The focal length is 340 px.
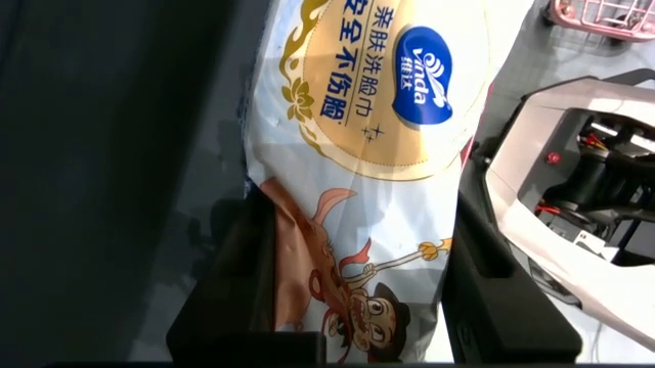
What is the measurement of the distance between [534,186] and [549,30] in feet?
1.497

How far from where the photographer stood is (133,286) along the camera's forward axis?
23.3 centimetres

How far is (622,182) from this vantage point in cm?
74.1

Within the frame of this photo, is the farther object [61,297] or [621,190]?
[621,190]

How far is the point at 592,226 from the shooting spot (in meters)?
0.777

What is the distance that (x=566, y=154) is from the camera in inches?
30.07

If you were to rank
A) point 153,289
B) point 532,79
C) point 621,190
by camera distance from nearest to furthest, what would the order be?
point 153,289, point 621,190, point 532,79

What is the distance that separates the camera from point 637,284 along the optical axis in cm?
75.5

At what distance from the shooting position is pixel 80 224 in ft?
0.765

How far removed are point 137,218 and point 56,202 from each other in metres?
0.060

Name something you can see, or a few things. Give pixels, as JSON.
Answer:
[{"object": "white pack", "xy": [358, 122]}]

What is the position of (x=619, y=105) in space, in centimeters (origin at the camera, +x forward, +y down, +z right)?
(74.0, -18.6, 65.5)

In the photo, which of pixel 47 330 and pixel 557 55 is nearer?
pixel 47 330

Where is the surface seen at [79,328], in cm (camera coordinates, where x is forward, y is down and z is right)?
(23.6, 9.9, -17.5)

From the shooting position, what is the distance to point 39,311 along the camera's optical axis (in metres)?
0.239

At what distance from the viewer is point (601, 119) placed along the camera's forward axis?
77.5 cm

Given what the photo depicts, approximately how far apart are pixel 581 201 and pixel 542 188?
0.082m

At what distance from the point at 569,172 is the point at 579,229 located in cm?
13.5
